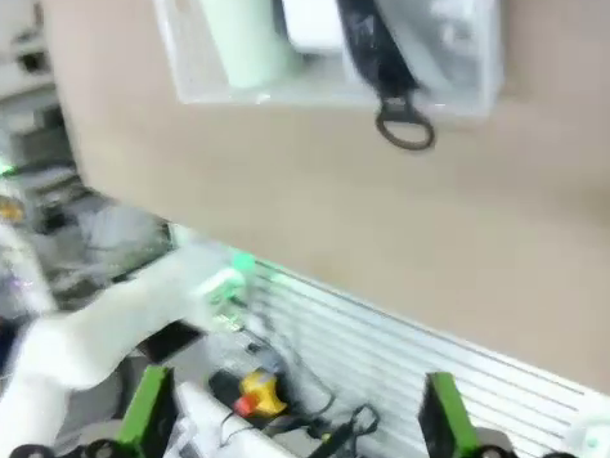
> Point (364, 40) is how far from the camera? (Unit: centimetres) Return JSON.
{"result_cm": 21.6}
> Could you check if point (435, 156) is closer to the camera than 10 cm? Return JSON.
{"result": false}
> If you measured straight from point (435, 156) to point (364, 40) with a ruler, what would you get? (Unit: centimetres) Return JSON.
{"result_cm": 10.5}
> Distance of point (591, 301) from the lens? (Unit: centimetres) Return JSON.
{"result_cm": 26.9}
> i need the depth for point (581, 448)
(Unit: centimetres) Return JSON.
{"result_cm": 53.2}
> From where this photo was taken, how far away is point (539, 53)? (Unit: centimetres) Return JSON.
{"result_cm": 22.5}
> What's the depth of point (561, 57) in this frame? (Unit: centimetres) Return JSON.
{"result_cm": 21.8}
> Say how far point (581, 448) is from point (570, 178). (Unit: centimetres) Return JSON.
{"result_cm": 50.1}
